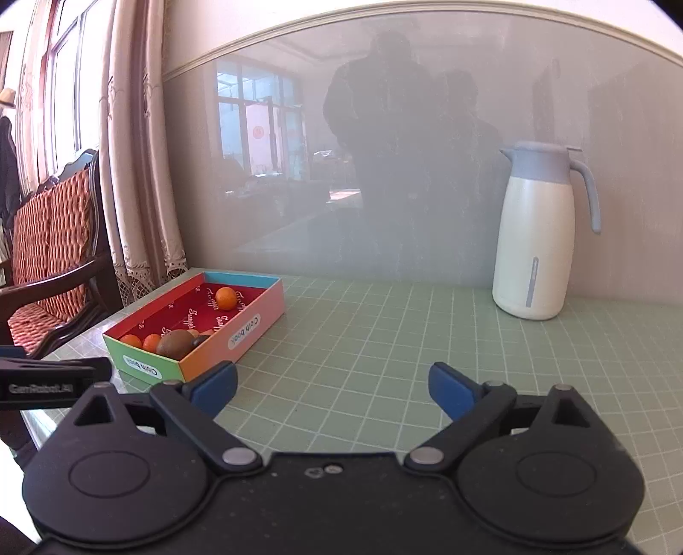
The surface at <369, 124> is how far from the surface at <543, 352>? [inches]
18.7 inches
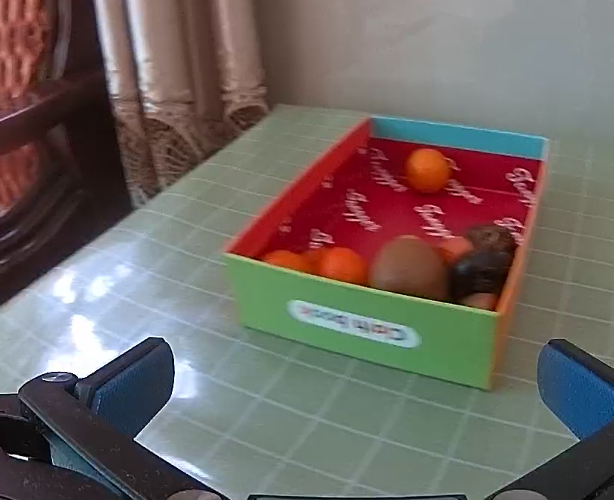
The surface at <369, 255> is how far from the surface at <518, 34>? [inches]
13.7 inches
